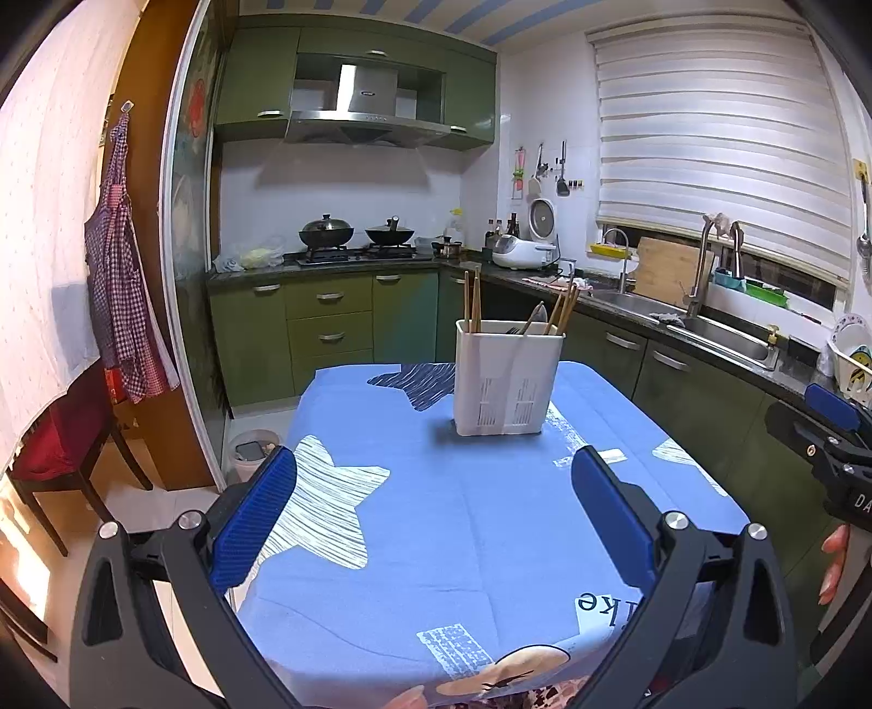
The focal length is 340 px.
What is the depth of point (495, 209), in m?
2.067
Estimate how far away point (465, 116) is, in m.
1.757
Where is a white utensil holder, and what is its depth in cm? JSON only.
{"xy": [504, 380], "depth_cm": 44.4}
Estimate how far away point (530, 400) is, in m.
0.460
